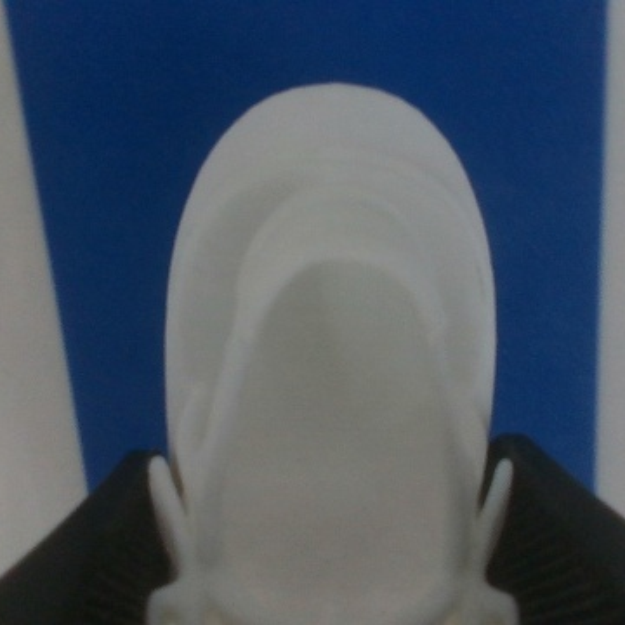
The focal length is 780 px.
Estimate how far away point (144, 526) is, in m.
0.10
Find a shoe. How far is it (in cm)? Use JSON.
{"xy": [327, 528], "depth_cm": 13.9}
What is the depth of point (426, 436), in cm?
14.4
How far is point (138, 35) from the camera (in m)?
0.15
